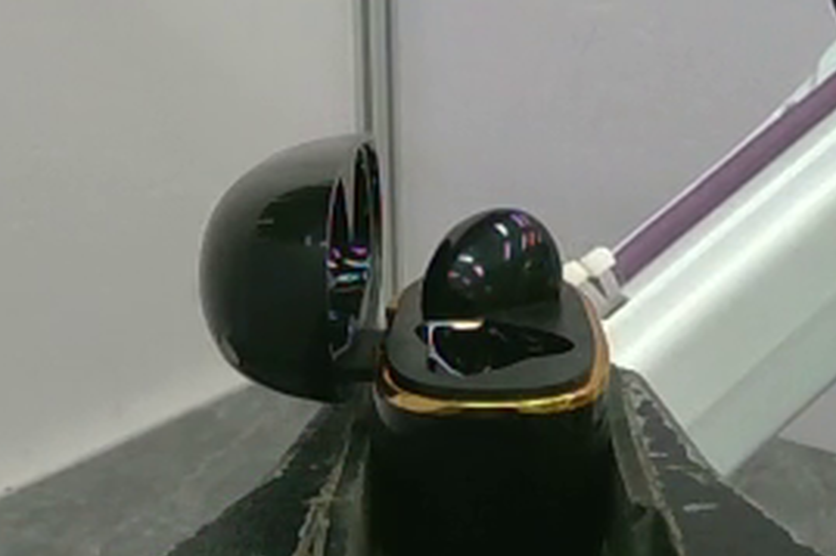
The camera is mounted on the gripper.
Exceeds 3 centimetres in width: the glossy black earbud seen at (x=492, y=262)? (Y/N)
N.
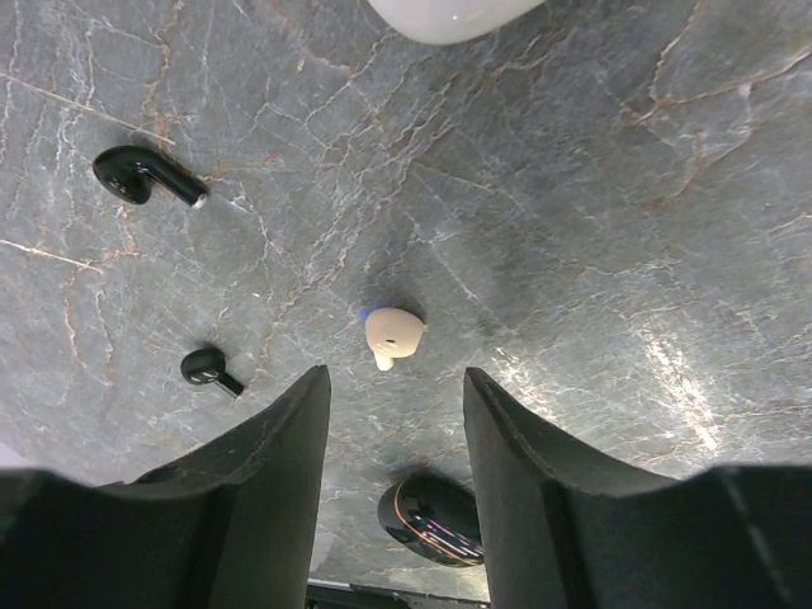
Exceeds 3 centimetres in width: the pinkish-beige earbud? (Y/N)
N.
